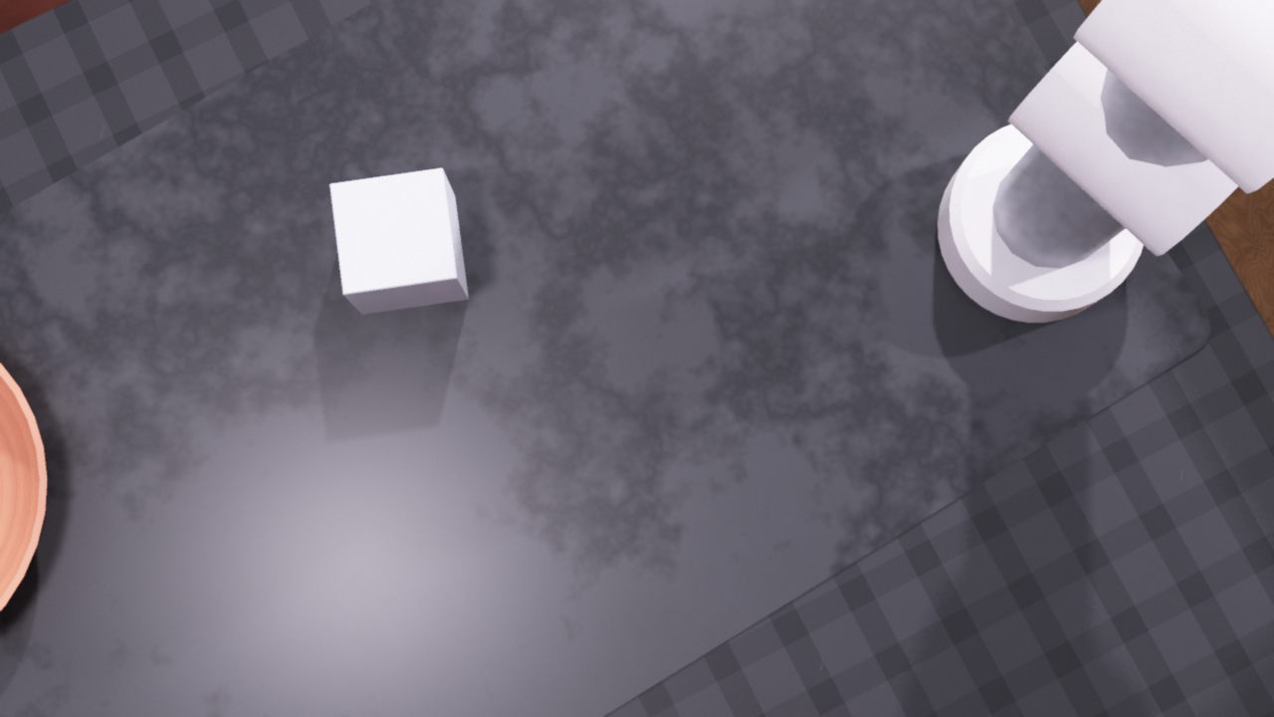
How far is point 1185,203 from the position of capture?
1.672 ft

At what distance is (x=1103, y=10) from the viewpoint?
1.463 feet

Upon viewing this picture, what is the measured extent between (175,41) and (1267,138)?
0.47 meters

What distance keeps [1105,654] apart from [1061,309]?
146 millimetres

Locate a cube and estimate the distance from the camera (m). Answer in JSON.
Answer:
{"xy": [398, 241], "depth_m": 0.650}

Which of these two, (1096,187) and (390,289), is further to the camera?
(390,289)

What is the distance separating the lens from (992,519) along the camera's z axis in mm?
680

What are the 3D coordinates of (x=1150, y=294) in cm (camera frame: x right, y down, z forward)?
(22.1, -2.8, 69.3)

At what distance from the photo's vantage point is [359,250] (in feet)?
2.13

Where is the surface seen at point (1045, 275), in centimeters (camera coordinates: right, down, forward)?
(16.7, -3.4, 65.9)

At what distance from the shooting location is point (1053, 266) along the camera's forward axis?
2.154 feet

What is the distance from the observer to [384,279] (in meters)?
0.65

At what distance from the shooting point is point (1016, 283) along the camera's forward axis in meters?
0.66

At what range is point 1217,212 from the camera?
3.500ft

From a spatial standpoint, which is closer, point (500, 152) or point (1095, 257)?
point (1095, 257)

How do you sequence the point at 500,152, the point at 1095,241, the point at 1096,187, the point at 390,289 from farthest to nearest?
the point at 500,152, the point at 390,289, the point at 1095,241, the point at 1096,187

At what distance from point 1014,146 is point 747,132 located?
0.12 metres
